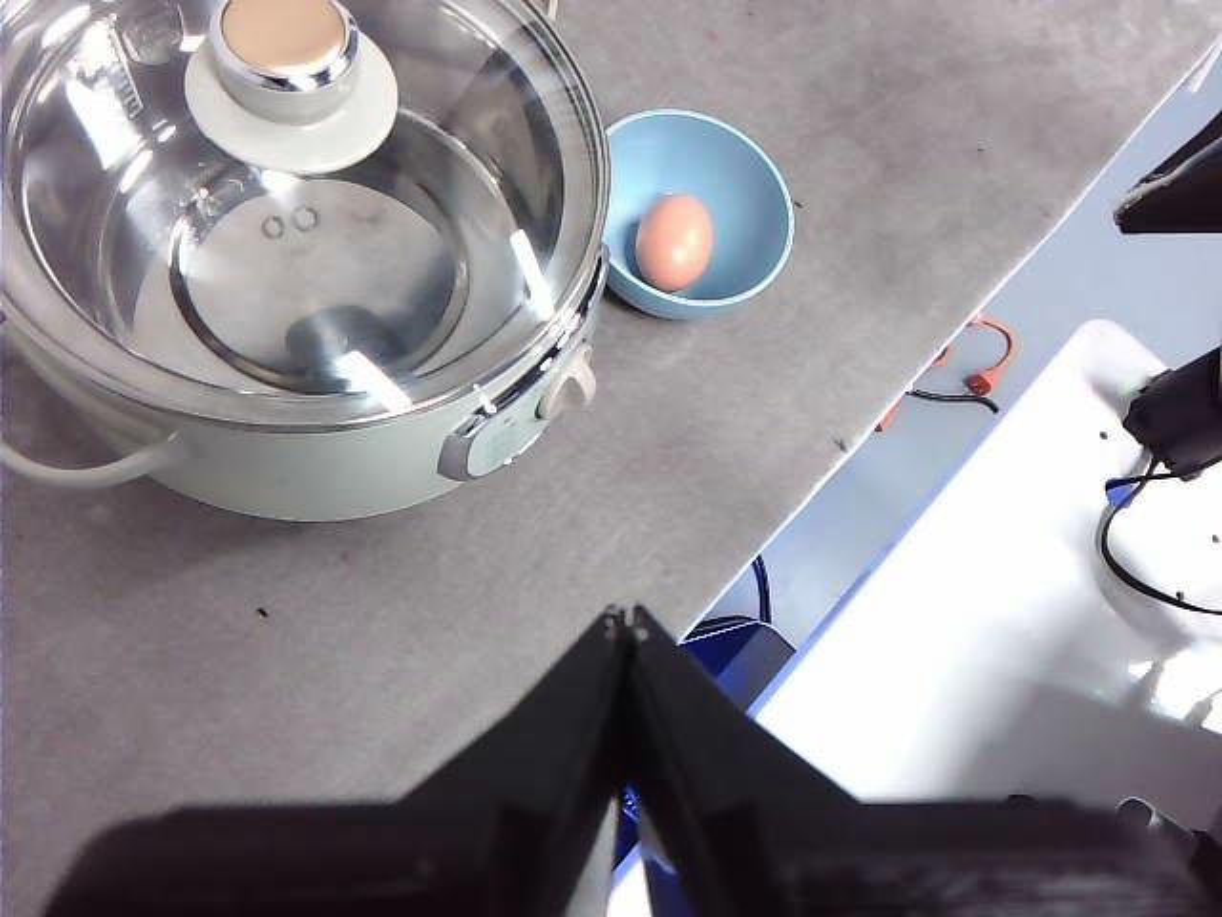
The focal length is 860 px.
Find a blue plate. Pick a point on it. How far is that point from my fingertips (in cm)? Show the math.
Where the fingertips would meet: at (625, 635), depth ≈ 13.3 cm
Blue plate: at (663, 151), depth ≈ 49.2 cm
Ahead = object depth - fingertip depth = 49.2 - 13.3 = 35.9 cm
Right of the fingertips ≈ 2.2 cm
Down from the fingertips ≈ -20.1 cm
Distance = sqrt(ahead^2 + right^2 + down^2) = sqrt(35.9^2 + 2.2^2 + (-20.1)^2) = 41.2 cm
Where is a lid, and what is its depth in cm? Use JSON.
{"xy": [337, 266], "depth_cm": 40.8}
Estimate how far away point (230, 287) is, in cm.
39.3
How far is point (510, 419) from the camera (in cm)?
35.8
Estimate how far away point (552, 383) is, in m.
0.363
